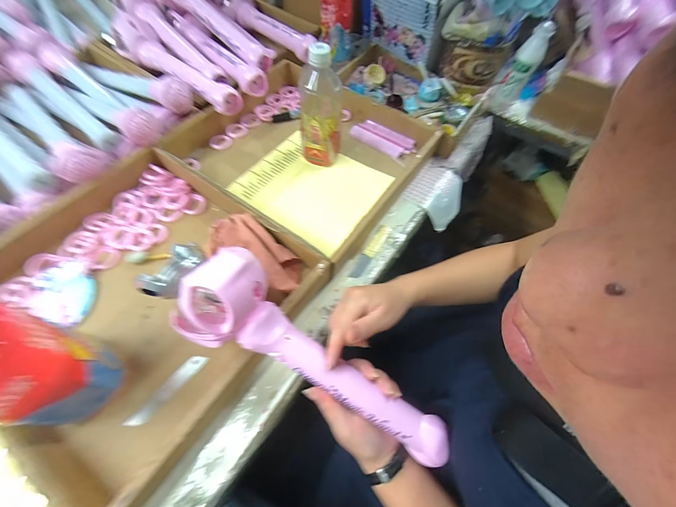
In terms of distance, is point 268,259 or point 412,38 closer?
point 268,259

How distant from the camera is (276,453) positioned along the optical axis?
0.448m

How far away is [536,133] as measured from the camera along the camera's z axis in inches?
25.68

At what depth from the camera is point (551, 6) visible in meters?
0.577

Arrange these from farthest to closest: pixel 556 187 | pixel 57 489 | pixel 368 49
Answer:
pixel 556 187
pixel 368 49
pixel 57 489

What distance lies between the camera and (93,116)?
1.621ft

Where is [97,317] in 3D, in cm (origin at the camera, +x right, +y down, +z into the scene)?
(-32.4, 8.6, 39.3)

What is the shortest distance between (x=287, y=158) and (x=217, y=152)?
134mm

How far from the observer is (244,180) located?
513mm

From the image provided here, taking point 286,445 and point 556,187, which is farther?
point 556,187

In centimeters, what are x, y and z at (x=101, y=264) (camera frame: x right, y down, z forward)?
(-34.4, 1.6, 42.4)

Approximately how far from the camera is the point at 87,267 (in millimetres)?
411

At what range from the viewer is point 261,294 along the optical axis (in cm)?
29.7

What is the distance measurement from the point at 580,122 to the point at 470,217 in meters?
0.433

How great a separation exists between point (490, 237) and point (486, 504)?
918 millimetres

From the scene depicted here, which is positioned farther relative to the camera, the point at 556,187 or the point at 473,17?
the point at 556,187

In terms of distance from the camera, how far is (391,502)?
31.5cm

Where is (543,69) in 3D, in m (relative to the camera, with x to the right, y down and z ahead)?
(0.493, -0.441, 0.698)

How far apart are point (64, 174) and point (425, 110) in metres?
0.646

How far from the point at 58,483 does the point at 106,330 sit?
0.165 meters

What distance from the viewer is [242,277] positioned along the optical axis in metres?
0.274

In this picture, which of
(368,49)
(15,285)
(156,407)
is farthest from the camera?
(368,49)

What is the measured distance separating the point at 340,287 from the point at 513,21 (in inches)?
23.90
